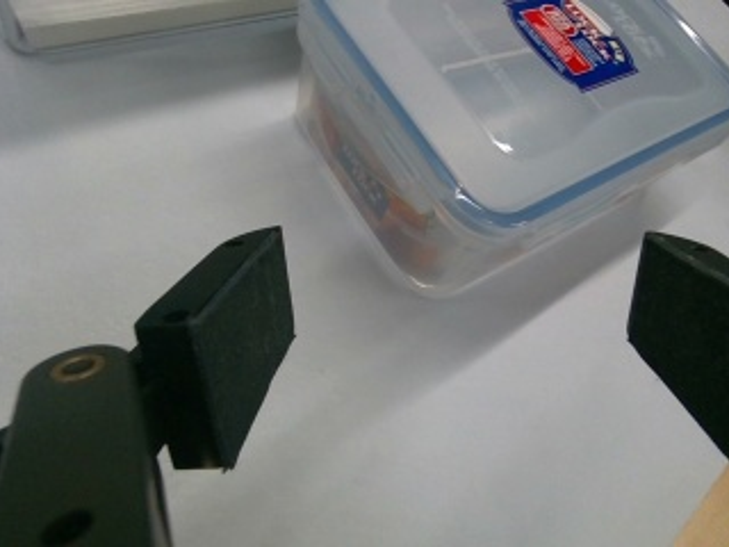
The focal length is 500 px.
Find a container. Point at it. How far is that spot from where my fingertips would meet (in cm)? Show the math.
Where the fingertips would meet: at (450, 252), depth: about 10.8 cm
Container: at (515, 115), depth: about 17.0 cm
Forward = object depth - fingertip depth = 17.0 - 10.8 = 6.2 cm
Right of the fingertips: about 2.5 cm
Down from the fingertips: about -5.0 cm
Total distance = sqrt(forward^2 + right^2 + down^2) = sqrt(6.2^2 + 2.5^2 + (-5.0)^2) = 8.3 cm
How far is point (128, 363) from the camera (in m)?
0.07
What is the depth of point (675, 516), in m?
0.20
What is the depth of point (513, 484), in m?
0.18
